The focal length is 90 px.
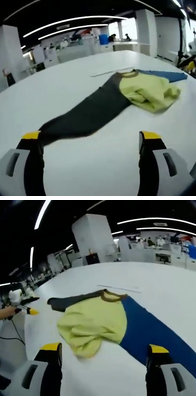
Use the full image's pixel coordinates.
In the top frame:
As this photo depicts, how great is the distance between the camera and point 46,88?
0.437m

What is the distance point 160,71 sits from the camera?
420mm

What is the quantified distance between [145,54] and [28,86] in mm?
4313

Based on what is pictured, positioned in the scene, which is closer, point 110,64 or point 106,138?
point 106,138

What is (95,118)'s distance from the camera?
23.6cm

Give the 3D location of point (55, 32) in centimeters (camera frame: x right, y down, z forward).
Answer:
(-266.9, -428.9, 392.8)

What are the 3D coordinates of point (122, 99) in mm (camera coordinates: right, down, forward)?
(79, 6, 271)

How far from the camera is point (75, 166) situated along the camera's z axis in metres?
0.140

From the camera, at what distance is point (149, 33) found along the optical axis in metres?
2.488

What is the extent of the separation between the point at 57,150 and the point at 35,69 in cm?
263.7

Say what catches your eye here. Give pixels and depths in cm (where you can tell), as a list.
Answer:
- white table (79, 171)
- garment (119, 96): 28.9 cm
- dark grey sleeve (82, 114): 25.0 cm

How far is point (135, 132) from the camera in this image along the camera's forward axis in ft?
0.623

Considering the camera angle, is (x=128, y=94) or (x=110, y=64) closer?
(x=128, y=94)

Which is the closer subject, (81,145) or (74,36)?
(81,145)

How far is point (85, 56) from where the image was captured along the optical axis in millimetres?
1025

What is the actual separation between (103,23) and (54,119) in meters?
6.885

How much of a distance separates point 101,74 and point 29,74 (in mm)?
2511

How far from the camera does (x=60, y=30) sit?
396.5 centimetres
